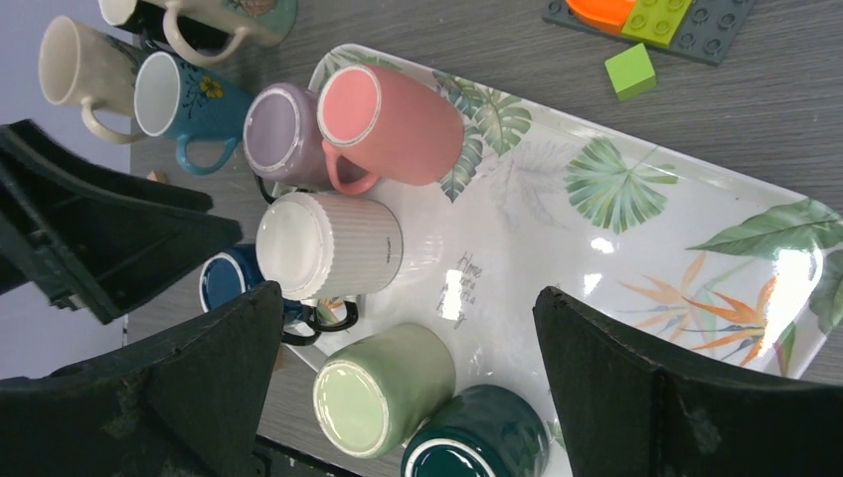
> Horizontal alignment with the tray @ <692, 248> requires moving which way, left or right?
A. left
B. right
B
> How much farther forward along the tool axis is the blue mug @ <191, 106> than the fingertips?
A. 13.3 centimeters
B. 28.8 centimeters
B
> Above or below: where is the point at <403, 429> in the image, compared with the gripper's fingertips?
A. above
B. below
B
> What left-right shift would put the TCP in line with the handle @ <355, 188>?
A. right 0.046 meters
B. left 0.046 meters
B
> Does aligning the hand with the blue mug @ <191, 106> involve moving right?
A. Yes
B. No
B
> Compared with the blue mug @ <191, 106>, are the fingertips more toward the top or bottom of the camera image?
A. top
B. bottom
B
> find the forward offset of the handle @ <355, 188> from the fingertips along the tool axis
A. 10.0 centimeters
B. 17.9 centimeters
B
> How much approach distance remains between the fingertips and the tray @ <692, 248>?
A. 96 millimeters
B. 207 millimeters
A
